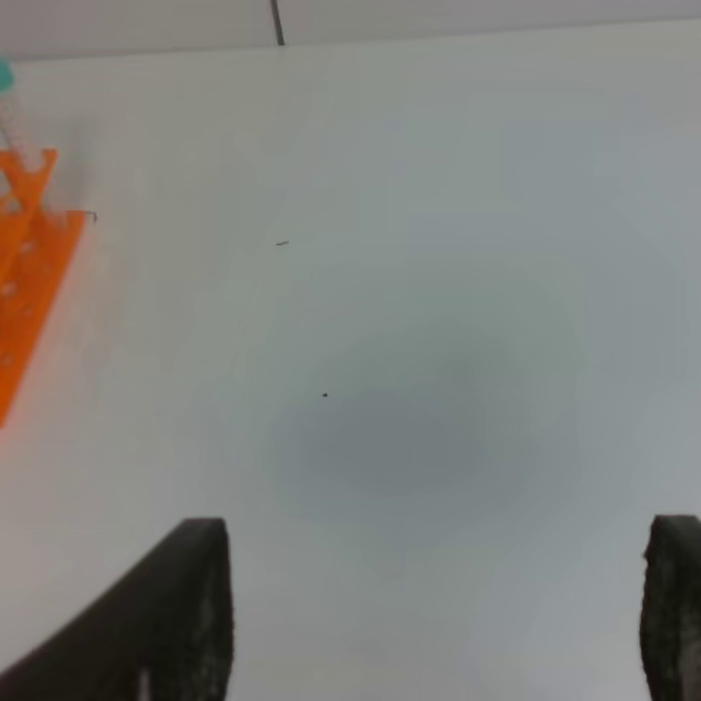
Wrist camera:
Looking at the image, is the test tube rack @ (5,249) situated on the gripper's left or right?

left

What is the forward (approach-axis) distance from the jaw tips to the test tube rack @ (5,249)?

356 mm

